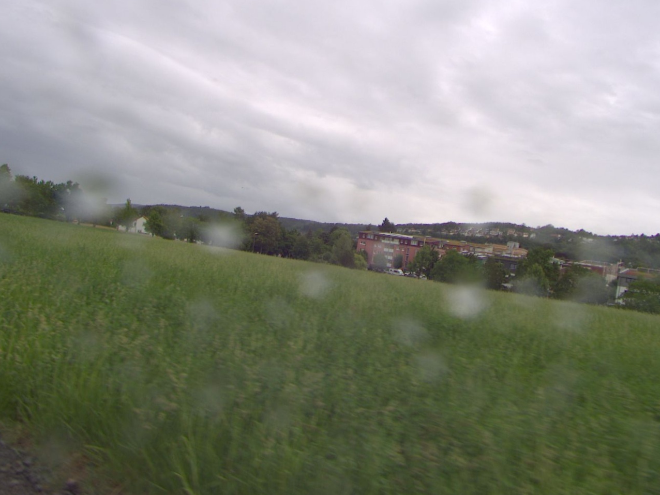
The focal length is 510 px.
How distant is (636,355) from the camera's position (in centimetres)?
770

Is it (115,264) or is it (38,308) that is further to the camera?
(115,264)

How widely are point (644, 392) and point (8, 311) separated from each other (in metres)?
6.79

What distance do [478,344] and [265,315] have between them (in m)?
3.15

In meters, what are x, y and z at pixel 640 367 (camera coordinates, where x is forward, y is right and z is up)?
(7.31, 4.49, -1.67)

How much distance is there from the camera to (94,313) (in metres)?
5.96

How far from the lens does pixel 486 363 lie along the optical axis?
6.06 meters

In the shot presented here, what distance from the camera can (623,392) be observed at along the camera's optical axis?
5590 mm

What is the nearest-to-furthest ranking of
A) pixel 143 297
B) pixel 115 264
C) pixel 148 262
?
1. pixel 143 297
2. pixel 115 264
3. pixel 148 262

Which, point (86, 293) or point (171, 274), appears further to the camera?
point (171, 274)

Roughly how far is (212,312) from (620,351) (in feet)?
21.2

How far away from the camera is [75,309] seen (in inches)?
229

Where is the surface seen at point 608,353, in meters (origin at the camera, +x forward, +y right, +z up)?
(7.69, 4.24, -1.55)

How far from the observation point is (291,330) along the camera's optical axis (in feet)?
21.9

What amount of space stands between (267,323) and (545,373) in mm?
3677

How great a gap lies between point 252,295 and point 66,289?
312 centimetres

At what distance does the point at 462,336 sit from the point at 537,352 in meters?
1.25

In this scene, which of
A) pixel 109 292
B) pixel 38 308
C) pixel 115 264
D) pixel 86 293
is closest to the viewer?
pixel 38 308

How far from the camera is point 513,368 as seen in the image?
5.97 meters

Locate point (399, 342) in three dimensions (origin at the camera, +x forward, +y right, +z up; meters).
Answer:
(6.66, 0.91, -1.19)

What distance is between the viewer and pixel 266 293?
9.33 m

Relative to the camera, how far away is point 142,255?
45.3ft

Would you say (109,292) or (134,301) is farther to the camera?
(109,292)
